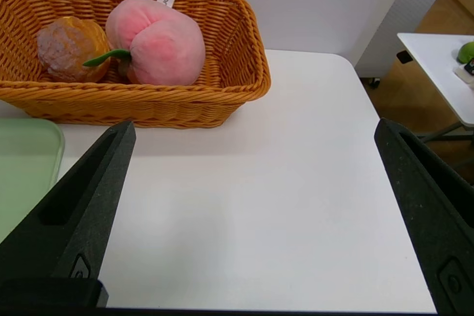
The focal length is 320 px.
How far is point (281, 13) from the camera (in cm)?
46.4
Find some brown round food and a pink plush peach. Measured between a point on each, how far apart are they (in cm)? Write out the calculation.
Brown round food: at (71, 39), depth ≈ 32.9 cm
Pink plush peach: at (151, 30), depth ≈ 33.0 cm
Gap across the image ≈ 8.4 cm
Depth gap = 33.0 - 32.9 = 0.1 cm
Distance = √(gap across the image² + depth gap²) = √(8.4² + 0.1²) = 8.4 cm
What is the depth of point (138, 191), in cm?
32.8
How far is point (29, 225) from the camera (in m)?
0.078
